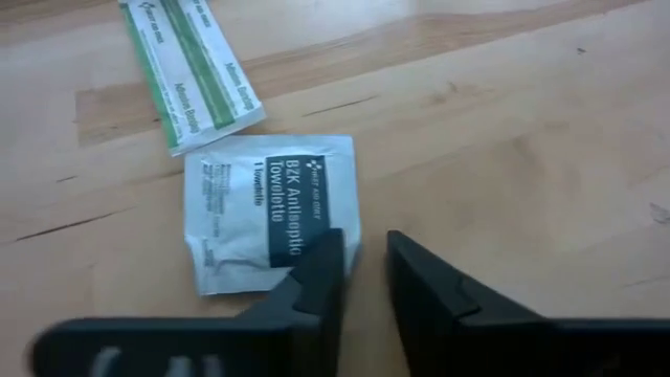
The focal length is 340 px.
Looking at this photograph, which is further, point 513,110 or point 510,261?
point 513,110

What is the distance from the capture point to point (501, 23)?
11.9cm

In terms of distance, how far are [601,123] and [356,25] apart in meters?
0.088

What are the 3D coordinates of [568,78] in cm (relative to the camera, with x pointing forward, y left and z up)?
(11.2, -7.7, 3.8)

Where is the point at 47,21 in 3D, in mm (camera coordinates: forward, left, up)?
(123, 106, 62)

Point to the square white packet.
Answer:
(267, 209)

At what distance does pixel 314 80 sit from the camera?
11.6cm

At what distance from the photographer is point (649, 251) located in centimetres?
9.0

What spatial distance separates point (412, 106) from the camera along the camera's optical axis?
11.2 cm

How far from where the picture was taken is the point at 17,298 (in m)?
0.094

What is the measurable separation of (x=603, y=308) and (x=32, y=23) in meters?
0.202

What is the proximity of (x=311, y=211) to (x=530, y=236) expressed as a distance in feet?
0.199

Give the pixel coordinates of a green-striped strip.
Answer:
(191,69)

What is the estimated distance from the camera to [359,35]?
120 mm

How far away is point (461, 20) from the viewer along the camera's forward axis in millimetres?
120

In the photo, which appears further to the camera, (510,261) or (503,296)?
(510,261)

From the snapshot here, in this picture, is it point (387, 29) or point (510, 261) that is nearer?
point (510, 261)

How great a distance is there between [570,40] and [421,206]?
81 mm

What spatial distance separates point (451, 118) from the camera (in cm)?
11.0
